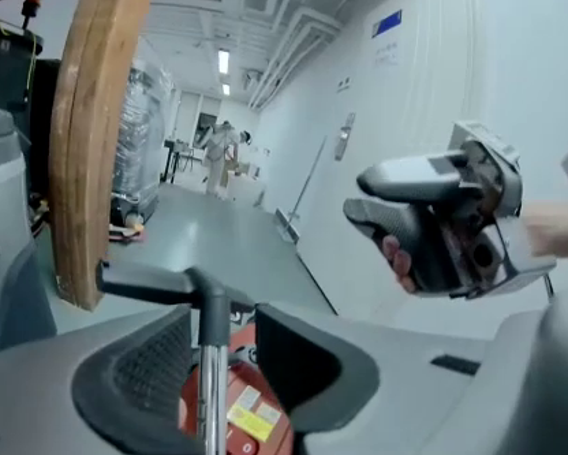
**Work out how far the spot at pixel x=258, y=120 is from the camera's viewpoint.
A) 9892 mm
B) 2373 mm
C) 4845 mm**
C

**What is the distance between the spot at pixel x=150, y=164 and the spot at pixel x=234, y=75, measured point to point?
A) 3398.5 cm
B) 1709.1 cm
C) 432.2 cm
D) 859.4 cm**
C

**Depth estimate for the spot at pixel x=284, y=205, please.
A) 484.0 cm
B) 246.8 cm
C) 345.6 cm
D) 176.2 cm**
B

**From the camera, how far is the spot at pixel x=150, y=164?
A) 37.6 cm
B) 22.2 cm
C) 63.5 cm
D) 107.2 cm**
D

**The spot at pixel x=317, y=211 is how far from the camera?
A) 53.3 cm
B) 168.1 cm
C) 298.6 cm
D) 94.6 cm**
B

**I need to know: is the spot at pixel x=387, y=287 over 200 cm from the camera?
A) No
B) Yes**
A

